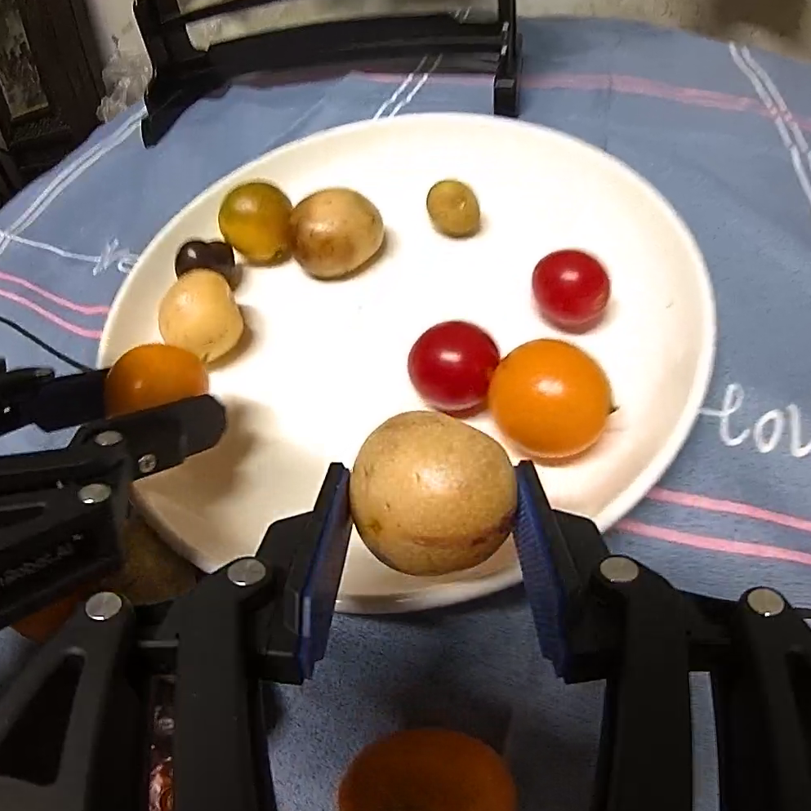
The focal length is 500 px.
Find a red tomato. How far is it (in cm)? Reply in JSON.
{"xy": [571, 286], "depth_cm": 18.2}
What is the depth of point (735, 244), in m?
0.219
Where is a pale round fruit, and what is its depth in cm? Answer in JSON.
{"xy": [434, 496], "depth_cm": 10.1}
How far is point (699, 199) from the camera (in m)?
0.244
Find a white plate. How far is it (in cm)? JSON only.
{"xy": [317, 378], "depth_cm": 20.0}
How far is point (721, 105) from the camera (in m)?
0.305
